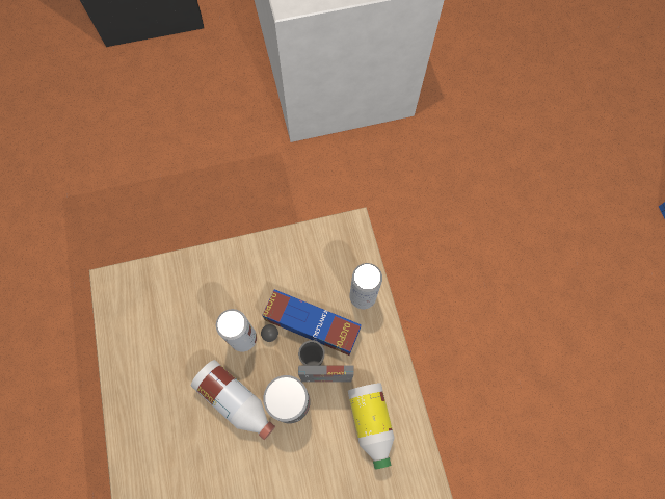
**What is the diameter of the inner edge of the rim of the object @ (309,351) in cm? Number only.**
4.1

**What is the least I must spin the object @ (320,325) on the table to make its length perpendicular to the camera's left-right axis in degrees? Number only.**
68

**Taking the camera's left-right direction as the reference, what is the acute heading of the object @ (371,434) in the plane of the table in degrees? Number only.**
78

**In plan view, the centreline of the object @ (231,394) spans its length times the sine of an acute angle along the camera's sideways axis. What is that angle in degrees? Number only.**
51

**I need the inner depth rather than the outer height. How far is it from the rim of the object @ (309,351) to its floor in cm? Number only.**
6.5

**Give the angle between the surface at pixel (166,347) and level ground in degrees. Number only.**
0

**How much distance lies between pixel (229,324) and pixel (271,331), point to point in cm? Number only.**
11.9

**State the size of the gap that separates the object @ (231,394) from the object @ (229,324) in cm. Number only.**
3.7

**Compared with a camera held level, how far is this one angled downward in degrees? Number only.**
70

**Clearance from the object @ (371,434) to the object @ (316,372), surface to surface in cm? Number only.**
1.7

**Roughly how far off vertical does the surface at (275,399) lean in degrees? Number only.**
90

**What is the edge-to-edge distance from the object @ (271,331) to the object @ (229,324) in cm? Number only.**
0.9

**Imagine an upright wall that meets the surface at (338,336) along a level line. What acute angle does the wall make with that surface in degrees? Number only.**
90

